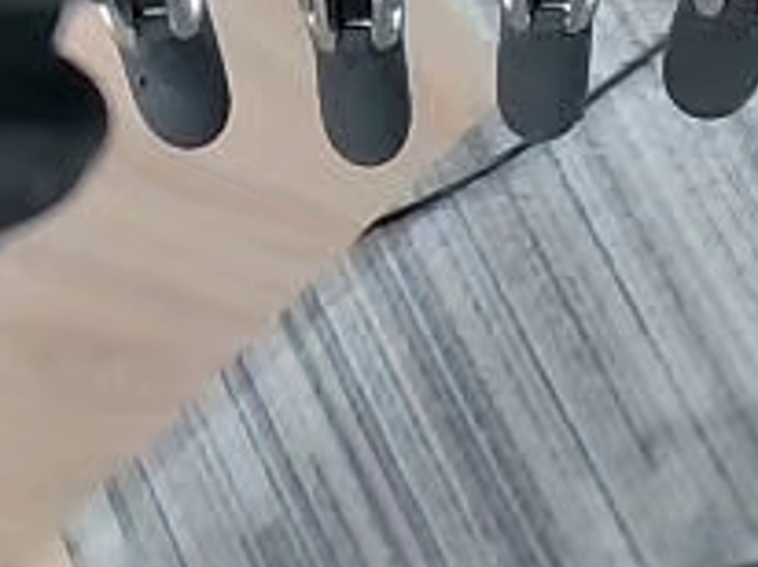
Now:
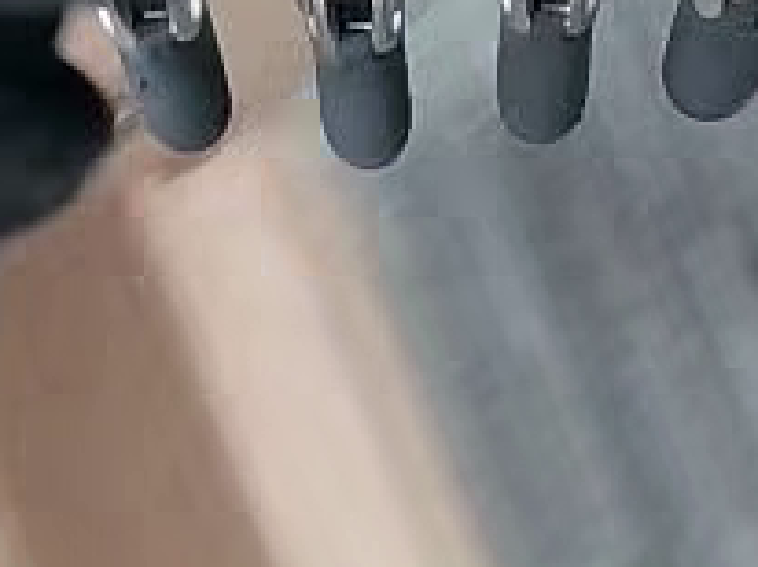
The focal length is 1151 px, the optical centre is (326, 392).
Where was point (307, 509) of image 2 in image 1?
out of view
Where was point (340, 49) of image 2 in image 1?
on the gripper
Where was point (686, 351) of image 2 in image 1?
out of view
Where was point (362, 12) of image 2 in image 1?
on the gripper
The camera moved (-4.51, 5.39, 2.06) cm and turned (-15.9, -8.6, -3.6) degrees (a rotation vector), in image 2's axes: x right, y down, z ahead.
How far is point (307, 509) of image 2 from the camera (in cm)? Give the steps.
In image 1: out of view, so can't triangulate
Estimated depth ≈ 73.7 cm
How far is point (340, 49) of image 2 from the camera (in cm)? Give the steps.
In image 1: it moves with the camera, so can't triangulate
Estimated depth ≈ 15.7 cm
